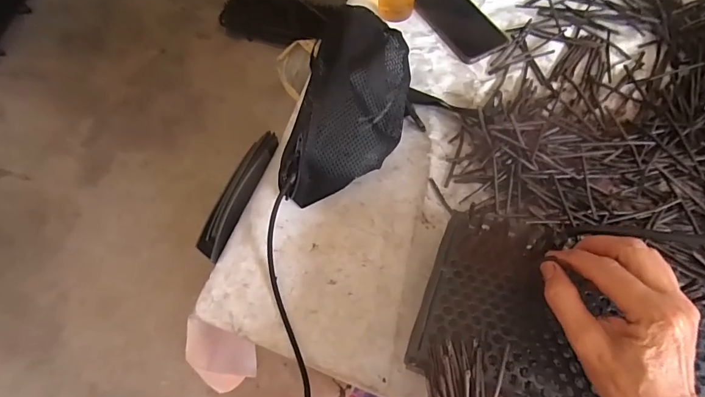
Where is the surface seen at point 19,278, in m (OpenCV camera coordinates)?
(-0.874, 0.211, 1.074)

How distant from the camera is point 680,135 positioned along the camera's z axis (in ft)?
1.52

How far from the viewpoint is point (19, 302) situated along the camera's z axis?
1044mm

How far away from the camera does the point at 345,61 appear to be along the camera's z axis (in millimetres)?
431

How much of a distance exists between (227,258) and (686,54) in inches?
25.66

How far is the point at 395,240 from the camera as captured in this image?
440 millimetres

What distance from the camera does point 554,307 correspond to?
0.28 m

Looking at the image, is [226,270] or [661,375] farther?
[226,270]

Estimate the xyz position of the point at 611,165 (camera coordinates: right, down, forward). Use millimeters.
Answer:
(303, -38, 460)

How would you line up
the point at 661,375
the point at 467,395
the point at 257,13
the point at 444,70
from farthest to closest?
the point at 257,13
the point at 444,70
the point at 467,395
the point at 661,375

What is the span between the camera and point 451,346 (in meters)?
0.31

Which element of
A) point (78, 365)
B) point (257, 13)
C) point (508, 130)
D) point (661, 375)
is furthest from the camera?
point (257, 13)

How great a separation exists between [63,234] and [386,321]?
1115mm

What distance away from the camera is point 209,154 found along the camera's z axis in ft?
4.11

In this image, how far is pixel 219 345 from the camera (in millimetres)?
502

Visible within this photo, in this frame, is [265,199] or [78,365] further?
[78,365]

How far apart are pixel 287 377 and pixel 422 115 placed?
0.71 metres

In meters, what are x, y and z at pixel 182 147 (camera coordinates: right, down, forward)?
(-0.540, -0.162, 1.282)

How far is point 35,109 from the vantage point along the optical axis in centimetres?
142.3

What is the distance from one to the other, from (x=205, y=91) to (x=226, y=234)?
3.617 ft

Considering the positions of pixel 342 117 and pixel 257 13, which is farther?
pixel 257 13

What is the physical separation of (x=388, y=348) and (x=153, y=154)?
113.7 cm

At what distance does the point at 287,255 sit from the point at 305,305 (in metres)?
0.06
